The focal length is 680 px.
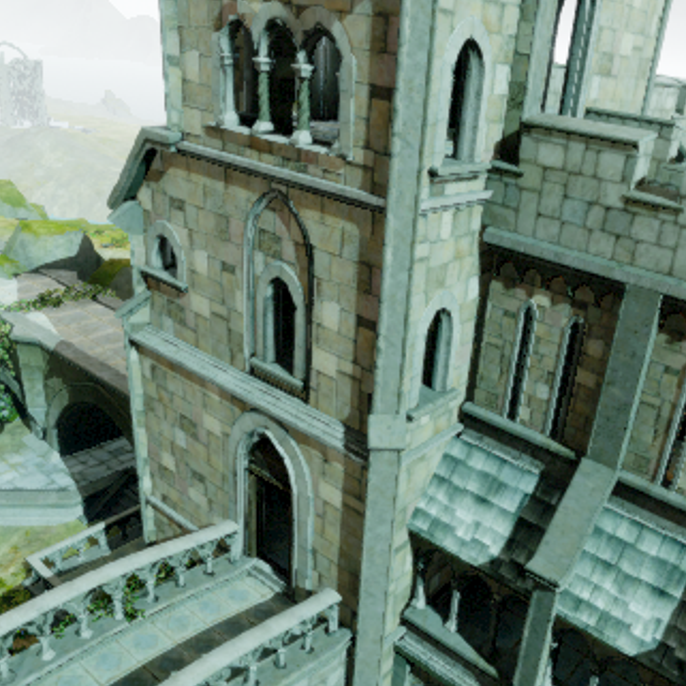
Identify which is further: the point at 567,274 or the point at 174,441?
the point at 174,441

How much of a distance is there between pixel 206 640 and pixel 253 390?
5014 millimetres

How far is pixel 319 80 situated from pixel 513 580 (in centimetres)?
1266

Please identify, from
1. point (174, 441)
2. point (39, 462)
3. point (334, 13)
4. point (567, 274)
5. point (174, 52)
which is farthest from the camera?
point (39, 462)

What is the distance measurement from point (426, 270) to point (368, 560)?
18.4 ft

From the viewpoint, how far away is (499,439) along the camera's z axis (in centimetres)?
1341

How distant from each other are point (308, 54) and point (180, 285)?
5.86 metres

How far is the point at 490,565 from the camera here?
41.3 feet

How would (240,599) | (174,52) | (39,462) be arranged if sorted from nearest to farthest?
(174,52), (240,599), (39,462)

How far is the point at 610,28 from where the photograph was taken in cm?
1345

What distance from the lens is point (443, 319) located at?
41.3ft

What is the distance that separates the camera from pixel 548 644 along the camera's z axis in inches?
481

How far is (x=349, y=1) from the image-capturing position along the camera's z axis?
10.2m

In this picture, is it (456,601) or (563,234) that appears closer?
(563,234)

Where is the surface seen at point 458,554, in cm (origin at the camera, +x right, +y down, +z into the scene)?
(229, 415, 1301)

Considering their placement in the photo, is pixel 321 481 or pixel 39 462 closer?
pixel 321 481

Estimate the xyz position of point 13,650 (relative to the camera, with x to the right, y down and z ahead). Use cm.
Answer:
(-920, 886, 2102)

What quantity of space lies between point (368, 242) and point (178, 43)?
17.7ft

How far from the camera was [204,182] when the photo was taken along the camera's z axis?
1383cm

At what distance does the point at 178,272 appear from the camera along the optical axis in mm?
15231

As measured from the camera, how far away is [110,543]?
23980 millimetres

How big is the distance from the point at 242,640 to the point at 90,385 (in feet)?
48.8

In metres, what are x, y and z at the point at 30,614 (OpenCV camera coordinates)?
(-5.14, 4.62, 12.38)
